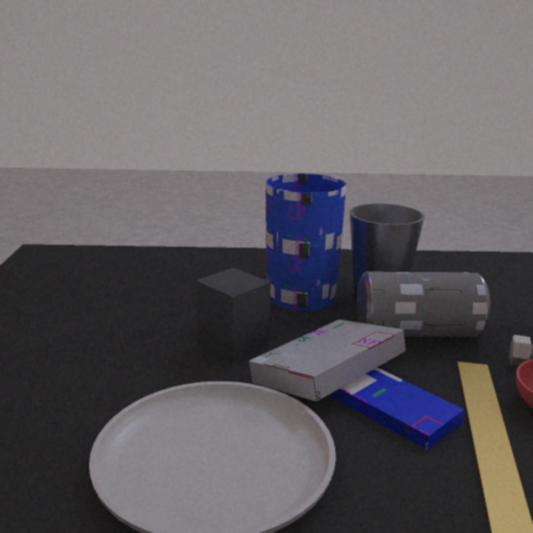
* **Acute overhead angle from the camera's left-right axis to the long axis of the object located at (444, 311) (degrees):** 1°
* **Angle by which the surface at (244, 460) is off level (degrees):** 0°
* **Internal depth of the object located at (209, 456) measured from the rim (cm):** 1 centimetre
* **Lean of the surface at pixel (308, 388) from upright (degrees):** 0°
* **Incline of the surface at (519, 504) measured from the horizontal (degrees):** 0°
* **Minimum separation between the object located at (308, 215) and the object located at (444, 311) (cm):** 4 centimetres
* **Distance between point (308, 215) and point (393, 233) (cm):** 9 centimetres
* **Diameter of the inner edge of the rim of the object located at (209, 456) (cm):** 17 centimetres
